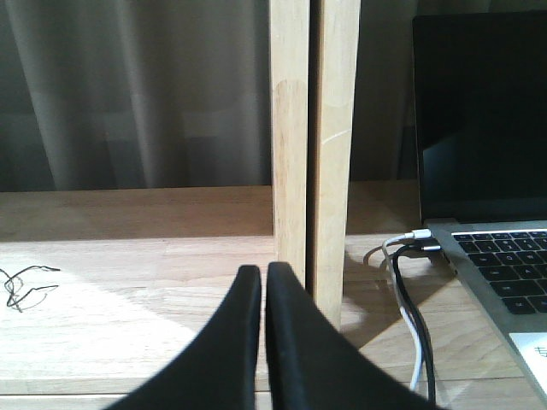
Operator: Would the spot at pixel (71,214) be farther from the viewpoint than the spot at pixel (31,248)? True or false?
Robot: true
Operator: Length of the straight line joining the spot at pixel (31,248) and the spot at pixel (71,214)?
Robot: 7.5 cm
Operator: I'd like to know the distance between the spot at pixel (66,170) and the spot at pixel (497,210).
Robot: 55.9 cm
